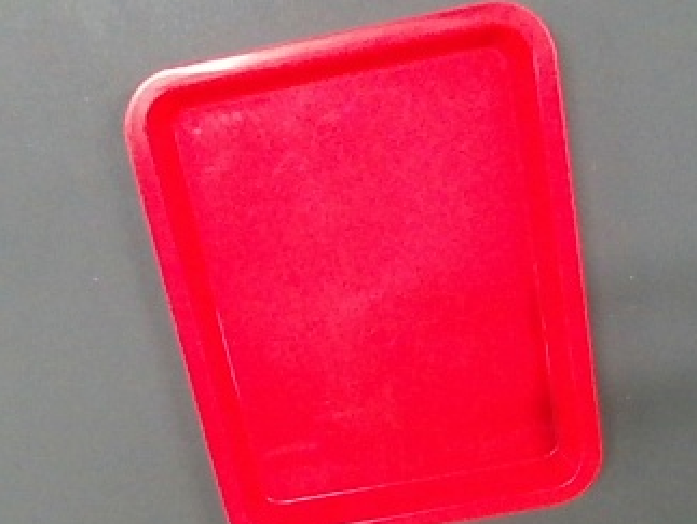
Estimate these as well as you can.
1. How far does the camera sit from point (212, 11)? No need to be exact. Use a full sentence.
The distance between the lens and point (212, 11) is 532mm.
2. Tell me the distance from the viewpoint to point (249, 225). No need to be exact. Use a full sentence.
The depth at point (249, 225) is 557mm.
3. What's the distance to point (352, 430) from the camera position? No need to be exact. Use a full sentence.
Relative to the camera, point (352, 430) sits at a depth of 586mm.
